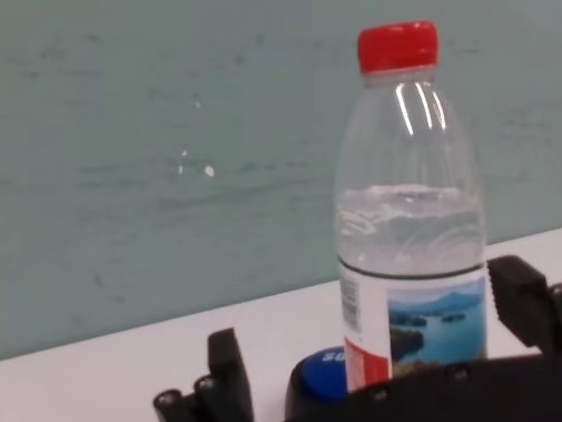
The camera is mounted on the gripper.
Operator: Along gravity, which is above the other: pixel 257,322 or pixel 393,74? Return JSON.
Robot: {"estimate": "pixel 393,74"}
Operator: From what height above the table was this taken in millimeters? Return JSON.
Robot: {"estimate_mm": 230}
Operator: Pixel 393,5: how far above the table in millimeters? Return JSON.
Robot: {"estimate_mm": 250}
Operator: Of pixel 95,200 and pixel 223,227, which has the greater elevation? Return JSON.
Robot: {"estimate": "pixel 95,200"}
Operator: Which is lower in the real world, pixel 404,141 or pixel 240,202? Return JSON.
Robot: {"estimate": "pixel 240,202"}
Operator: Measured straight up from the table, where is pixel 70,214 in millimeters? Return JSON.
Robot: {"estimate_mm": 104}
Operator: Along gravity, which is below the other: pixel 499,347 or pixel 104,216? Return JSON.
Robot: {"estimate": "pixel 499,347"}
